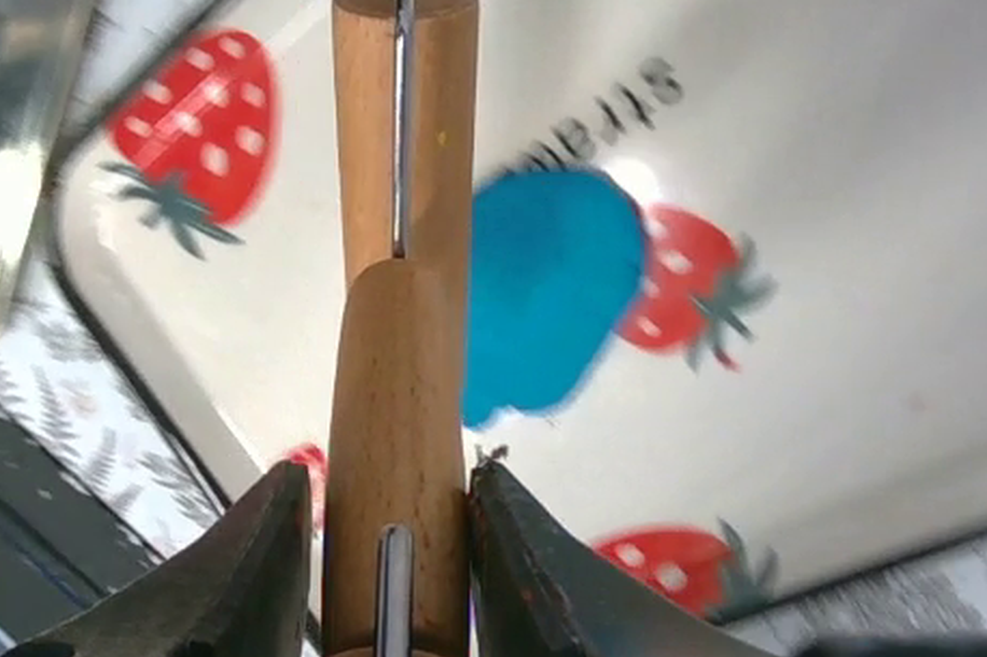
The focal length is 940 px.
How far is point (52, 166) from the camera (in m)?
0.366
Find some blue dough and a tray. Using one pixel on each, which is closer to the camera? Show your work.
Blue dough: pixel (559, 233), depth: about 29.6 cm
Tray: pixel (878, 42), depth: about 24.7 cm
Comparison: 24.7 < 29.6
Closer: tray
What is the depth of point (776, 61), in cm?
25.7
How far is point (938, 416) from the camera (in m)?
0.275
